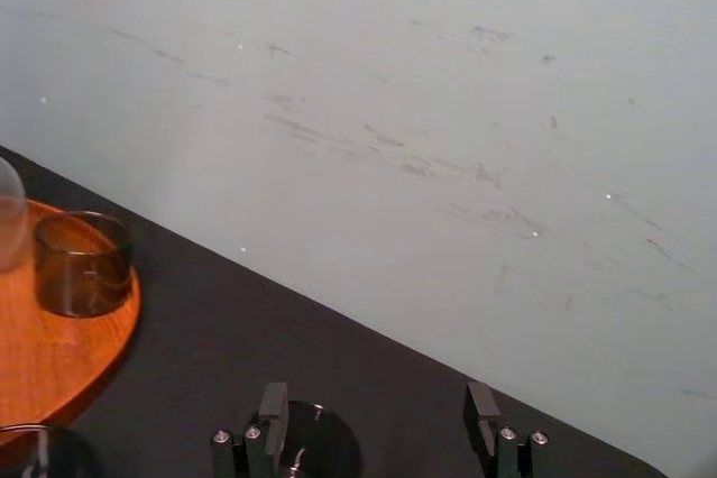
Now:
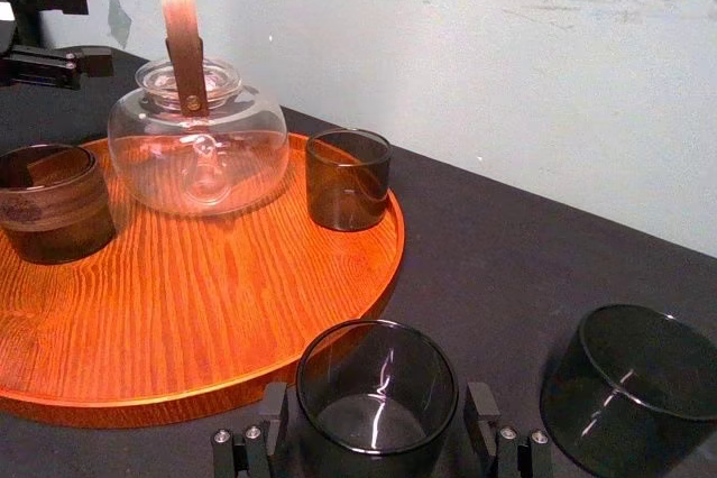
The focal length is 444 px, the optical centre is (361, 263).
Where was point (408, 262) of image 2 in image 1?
[138, 351]
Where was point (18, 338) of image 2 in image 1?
out of view
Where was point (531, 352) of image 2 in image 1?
hidden
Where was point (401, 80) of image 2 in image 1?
[175, 169]
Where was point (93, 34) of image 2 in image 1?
out of view
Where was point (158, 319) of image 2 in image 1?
out of view
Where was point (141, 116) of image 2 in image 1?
out of view
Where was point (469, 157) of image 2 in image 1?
[235, 248]
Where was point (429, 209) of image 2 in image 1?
[178, 297]
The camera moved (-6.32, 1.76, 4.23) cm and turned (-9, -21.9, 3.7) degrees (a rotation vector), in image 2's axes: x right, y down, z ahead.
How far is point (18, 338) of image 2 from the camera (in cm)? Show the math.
Same point in image 1: out of view, so can't triangulate
Depth by eye ≈ 25.0 cm
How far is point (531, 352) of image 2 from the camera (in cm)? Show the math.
Same point in image 1: hidden, so can't triangulate
Depth by eye ≈ 26.5 cm
